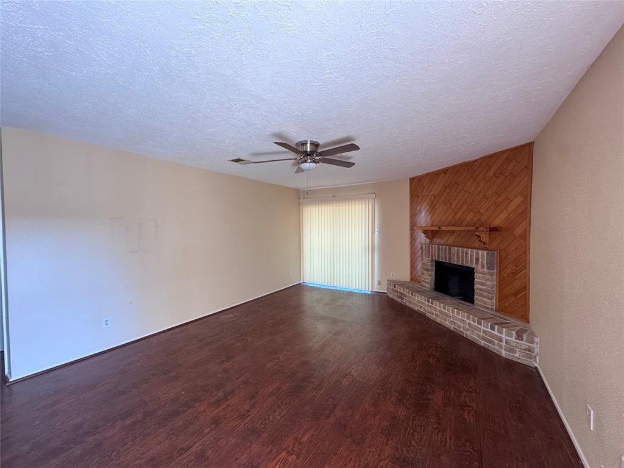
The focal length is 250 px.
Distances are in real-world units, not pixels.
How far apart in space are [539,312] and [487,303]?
2.95 feet

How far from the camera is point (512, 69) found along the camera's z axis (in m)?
1.57

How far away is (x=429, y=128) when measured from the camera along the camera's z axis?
2.50 metres

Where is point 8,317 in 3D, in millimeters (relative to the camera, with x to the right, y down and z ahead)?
(-3061, 840, 2492)

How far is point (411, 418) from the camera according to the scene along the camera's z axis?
2008 millimetres

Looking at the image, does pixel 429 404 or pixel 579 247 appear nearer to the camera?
pixel 579 247

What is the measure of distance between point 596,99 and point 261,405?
330cm

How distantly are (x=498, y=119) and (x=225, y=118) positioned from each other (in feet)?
8.33

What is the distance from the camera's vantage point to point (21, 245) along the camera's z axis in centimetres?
255

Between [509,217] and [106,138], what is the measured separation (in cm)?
498

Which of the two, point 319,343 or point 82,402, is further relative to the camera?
point 319,343

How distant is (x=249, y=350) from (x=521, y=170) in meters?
4.11

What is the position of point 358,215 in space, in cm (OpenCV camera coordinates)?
(109, -44, 579)

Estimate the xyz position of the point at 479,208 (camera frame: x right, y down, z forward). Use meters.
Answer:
(2.49, -0.39, 3.68)

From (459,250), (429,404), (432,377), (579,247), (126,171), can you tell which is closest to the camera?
(579,247)

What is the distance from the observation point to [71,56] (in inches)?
55.7

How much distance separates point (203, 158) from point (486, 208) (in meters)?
4.15

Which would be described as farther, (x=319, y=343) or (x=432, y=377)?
(x=319, y=343)

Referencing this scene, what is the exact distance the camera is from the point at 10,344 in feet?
8.25

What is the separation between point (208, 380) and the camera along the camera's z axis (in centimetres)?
255

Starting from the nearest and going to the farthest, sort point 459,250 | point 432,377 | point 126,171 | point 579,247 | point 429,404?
point 579,247 → point 429,404 → point 432,377 → point 126,171 → point 459,250

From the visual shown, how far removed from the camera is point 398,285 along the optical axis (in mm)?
5008

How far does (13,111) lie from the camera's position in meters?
2.09
